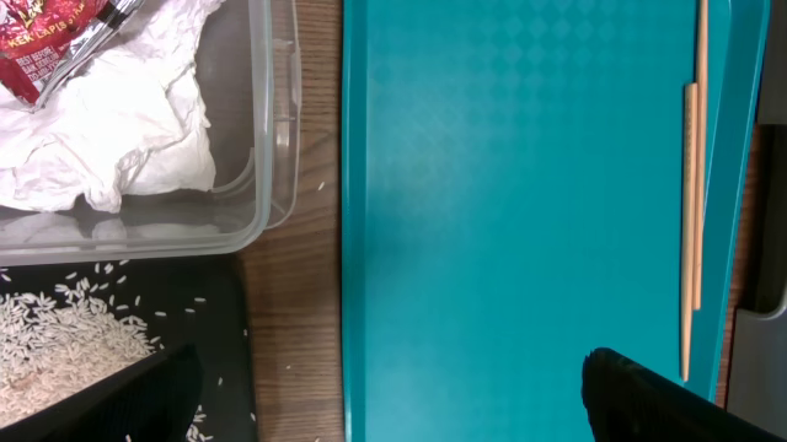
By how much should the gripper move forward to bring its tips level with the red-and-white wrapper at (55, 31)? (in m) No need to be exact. Approximately 0.16 m
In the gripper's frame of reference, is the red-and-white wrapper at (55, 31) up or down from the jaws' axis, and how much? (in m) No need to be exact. Up: 0.07 m
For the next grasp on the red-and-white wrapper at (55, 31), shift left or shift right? Left
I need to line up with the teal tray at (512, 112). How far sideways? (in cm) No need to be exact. Right: 8 cm
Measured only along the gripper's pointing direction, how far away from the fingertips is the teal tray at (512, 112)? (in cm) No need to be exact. Approximately 22 cm
